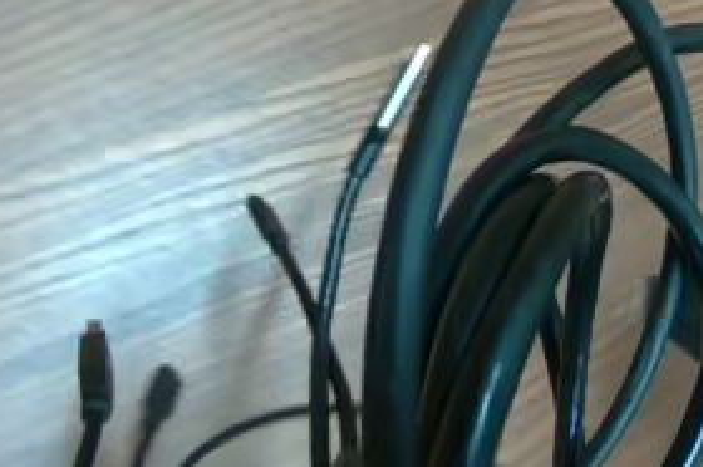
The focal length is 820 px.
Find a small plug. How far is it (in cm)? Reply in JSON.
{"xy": [94, 342], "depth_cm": 35.3}
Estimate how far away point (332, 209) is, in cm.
40.0
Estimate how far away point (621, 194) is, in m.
0.458
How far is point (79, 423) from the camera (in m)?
0.346
